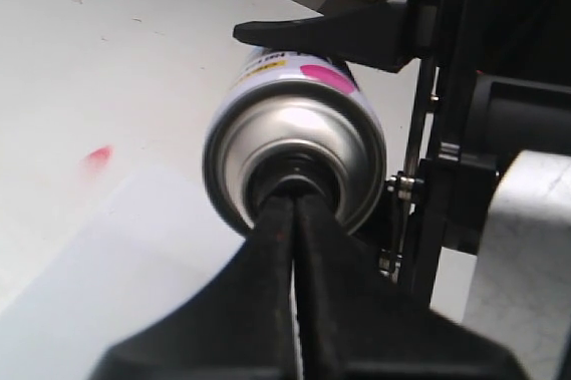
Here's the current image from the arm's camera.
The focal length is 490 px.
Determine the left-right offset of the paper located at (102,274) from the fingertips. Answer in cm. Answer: 11.4 centimetres left
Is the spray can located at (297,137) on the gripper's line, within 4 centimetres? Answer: yes
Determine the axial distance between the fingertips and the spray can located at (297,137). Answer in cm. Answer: roughly 3.0 centimetres
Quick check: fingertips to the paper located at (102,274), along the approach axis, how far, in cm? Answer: roughly 14.6 centimetres
